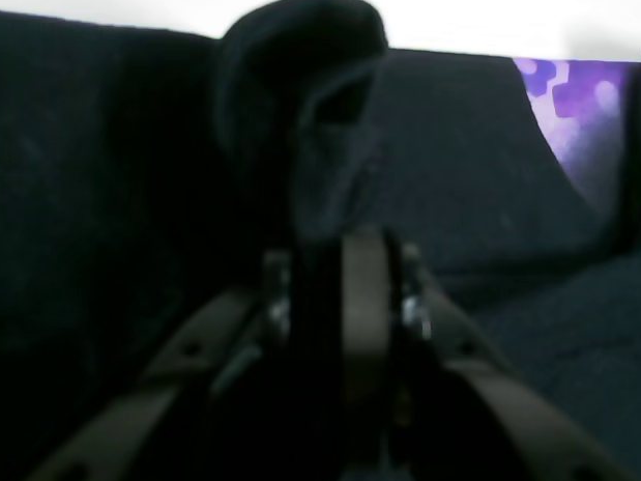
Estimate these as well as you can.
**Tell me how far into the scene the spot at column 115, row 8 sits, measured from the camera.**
~14.8 centimeters

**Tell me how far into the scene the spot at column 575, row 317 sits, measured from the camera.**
~17.2 centimeters

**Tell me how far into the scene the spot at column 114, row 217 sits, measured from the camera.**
~13.8 centimeters

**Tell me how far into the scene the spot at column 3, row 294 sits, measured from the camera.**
~12.9 centimeters

